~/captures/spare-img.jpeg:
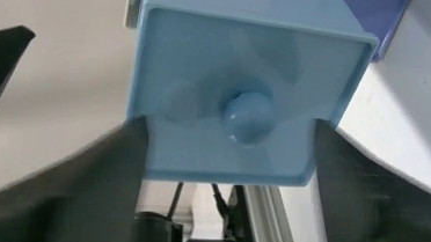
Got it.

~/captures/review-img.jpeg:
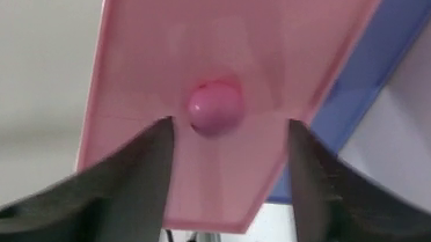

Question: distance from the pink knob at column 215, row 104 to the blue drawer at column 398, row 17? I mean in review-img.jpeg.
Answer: Best guess: 13.9 cm.

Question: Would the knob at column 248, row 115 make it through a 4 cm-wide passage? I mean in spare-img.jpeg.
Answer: yes

